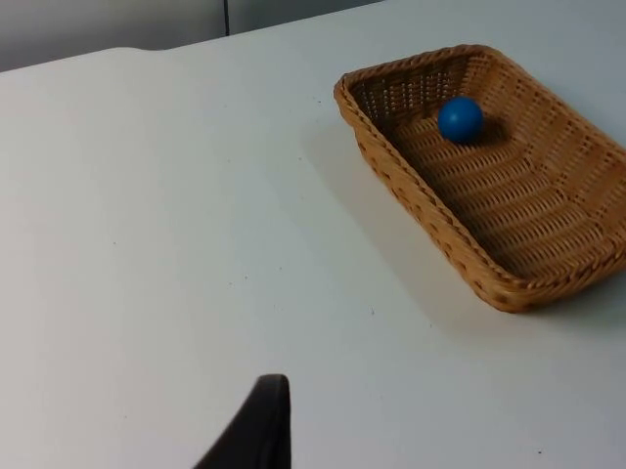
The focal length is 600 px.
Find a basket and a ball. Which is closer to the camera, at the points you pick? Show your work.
Basket: pixel (393, 169), depth ≈ 53.6 cm
Ball: pixel (460, 117), depth ≈ 61.4 cm
Depths: 53.6 < 61.4
Closer to the camera: basket
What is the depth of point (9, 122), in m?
0.640
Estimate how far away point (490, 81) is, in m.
0.651
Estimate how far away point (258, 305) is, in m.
0.491
